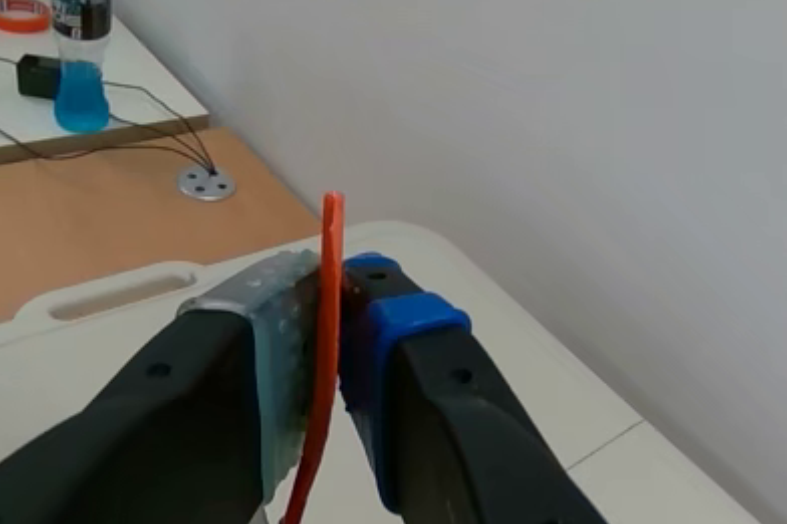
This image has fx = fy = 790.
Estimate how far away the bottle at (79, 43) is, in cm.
96.4
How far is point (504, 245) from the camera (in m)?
0.808
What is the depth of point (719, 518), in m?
0.526
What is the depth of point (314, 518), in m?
0.454
